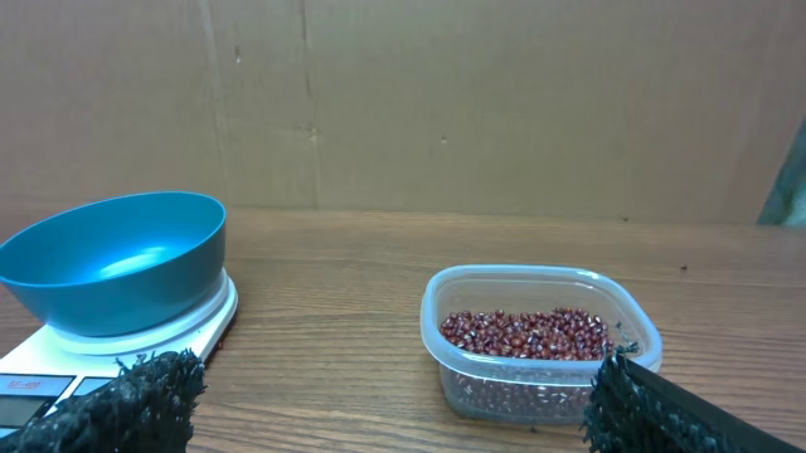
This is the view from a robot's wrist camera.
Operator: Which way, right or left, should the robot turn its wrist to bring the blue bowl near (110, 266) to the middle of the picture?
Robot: left
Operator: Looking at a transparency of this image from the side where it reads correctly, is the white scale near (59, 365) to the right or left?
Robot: left
